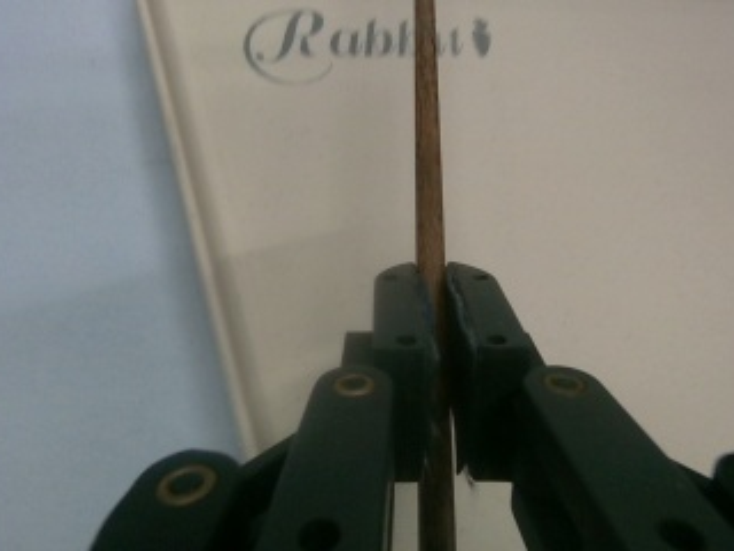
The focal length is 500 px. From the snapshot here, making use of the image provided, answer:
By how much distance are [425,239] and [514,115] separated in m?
0.099

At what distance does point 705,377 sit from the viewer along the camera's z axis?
172mm

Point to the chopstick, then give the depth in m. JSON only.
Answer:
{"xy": [425, 138], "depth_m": 0.134}

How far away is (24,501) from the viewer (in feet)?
0.346

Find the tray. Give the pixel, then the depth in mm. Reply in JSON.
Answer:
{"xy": [641, 173], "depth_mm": 200}

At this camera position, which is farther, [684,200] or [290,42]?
[684,200]

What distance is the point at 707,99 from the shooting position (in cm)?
23.4

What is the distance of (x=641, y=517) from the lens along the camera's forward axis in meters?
0.048

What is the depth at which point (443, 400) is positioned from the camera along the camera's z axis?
0.091 meters

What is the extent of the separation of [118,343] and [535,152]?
0.500 ft

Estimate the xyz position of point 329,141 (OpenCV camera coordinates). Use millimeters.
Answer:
(-12, -43, 159)

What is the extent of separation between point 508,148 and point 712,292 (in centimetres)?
9.8

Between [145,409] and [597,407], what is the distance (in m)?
0.099

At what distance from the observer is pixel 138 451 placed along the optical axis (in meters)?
0.115

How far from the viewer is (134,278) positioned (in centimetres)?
12.8

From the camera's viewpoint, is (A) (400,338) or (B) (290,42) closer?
(A) (400,338)

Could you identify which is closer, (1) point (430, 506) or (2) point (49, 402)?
(1) point (430, 506)

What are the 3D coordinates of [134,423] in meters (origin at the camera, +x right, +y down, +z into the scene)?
(-0.054, 0.034, 0.117)

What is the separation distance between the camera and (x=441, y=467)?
0.277ft
